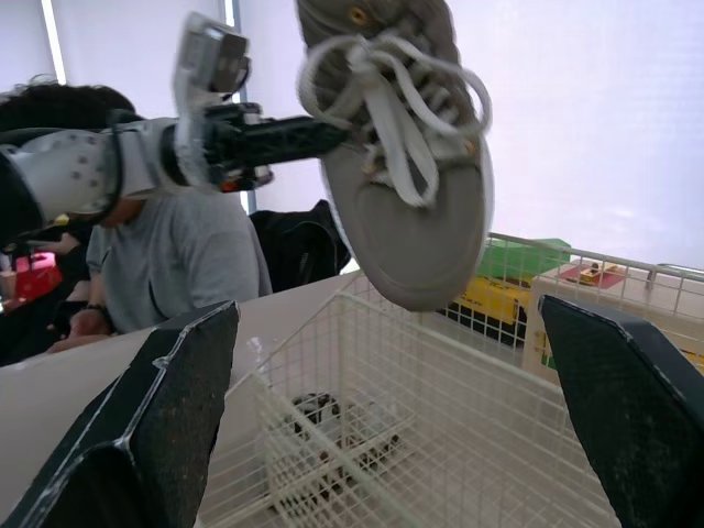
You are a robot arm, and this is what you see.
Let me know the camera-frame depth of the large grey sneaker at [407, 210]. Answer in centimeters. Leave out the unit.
20.9

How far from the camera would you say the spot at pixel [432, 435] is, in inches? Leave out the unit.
16.4

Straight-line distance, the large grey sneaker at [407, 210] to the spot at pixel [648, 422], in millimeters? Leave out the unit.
154

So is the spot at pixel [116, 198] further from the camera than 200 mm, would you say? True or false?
true

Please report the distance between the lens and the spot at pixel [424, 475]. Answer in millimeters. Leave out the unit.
378

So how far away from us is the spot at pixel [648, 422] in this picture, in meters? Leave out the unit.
0.064

